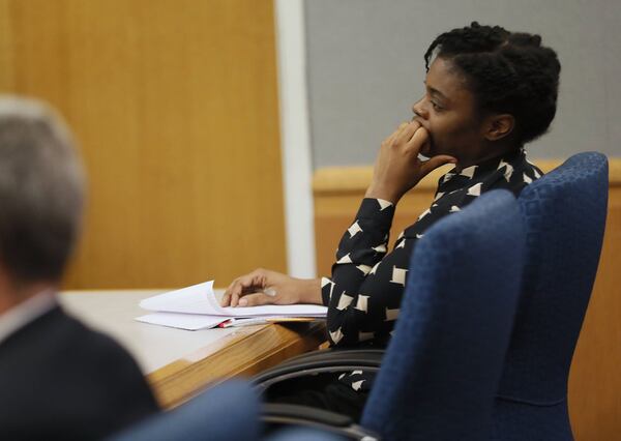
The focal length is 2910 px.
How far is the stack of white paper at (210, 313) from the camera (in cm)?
493.5
